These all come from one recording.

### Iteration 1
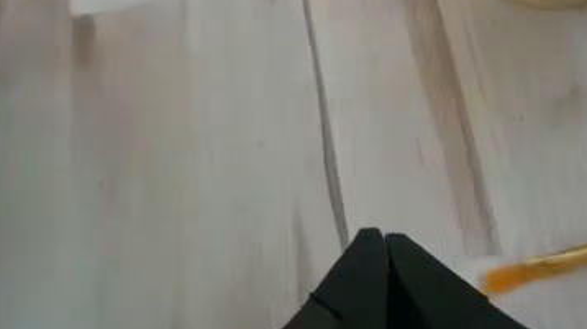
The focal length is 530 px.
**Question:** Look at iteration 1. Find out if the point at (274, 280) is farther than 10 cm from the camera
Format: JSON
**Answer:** {"estimate": true}


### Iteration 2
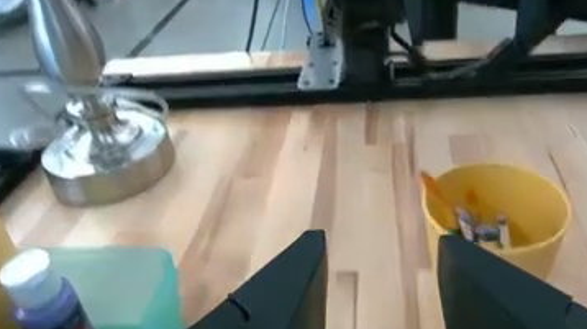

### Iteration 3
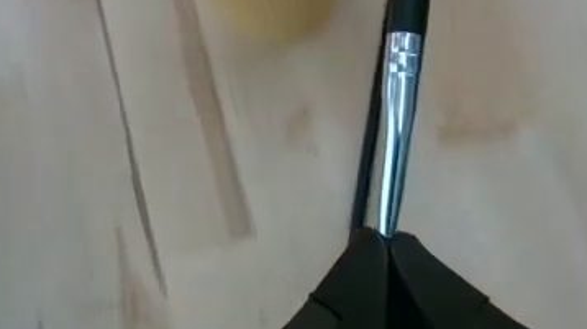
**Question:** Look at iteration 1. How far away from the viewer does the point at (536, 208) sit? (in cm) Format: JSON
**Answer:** {"estimate_cm": 15.2}

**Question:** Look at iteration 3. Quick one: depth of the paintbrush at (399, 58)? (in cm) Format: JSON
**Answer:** {"estimate_cm": 10.3}


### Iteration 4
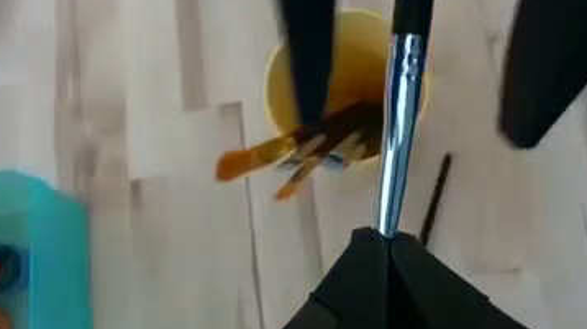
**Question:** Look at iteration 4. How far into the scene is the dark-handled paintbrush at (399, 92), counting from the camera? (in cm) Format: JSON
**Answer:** {"estimate_cm": 10.5}

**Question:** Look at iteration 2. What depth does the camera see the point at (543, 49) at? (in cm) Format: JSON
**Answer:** {"estimate_cm": 67.2}

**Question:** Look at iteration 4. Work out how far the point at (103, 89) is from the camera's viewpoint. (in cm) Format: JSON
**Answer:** {"estimate_cm": 41.1}

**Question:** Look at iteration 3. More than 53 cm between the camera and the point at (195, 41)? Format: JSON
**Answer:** {"estimate": false}

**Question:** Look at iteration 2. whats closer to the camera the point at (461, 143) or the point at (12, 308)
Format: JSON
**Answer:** {"estimate": "point at (12, 308)"}

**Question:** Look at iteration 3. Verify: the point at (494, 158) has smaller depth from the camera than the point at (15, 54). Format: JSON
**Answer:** {"estimate": true}

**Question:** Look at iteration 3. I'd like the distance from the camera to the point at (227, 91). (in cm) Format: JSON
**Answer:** {"estimate_cm": 24.7}

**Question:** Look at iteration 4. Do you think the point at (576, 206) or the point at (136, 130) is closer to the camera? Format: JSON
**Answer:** {"estimate": "point at (576, 206)"}

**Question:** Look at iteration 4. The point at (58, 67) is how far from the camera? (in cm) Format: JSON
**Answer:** {"estimate_cm": 42.4}

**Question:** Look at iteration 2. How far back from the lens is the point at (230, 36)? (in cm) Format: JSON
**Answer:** {"estimate_cm": 325.8}

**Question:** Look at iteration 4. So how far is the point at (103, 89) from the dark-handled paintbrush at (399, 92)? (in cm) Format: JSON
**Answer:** {"estimate_cm": 34.9}

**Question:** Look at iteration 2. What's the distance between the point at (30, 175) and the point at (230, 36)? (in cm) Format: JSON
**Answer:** {"estimate_cm": 278.6}

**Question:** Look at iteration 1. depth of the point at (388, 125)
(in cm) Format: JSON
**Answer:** {"estimate_cm": 16.8}

